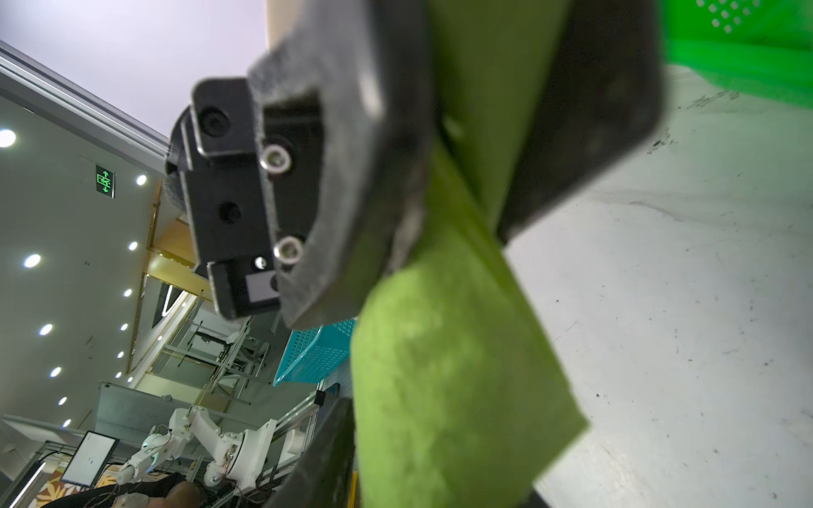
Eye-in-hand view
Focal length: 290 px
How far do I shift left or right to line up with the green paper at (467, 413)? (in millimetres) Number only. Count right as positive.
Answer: +9
